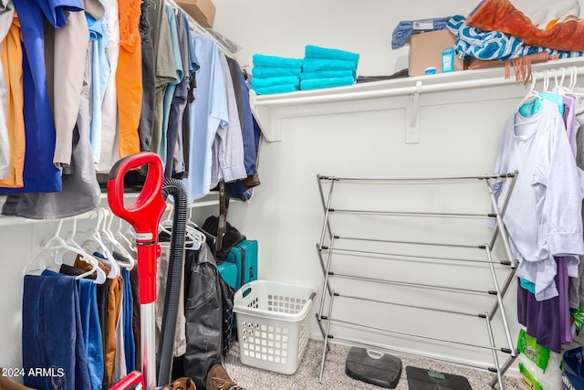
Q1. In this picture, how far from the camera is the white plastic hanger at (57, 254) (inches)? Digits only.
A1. 48.9

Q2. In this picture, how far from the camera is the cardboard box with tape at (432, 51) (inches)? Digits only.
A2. 66.7

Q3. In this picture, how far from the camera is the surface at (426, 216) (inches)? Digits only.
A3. 72.3

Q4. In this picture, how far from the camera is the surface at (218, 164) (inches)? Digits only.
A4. 65.5

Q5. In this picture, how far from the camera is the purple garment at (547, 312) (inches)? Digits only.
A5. 55.2

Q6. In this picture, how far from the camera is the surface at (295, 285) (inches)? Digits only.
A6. 80.5

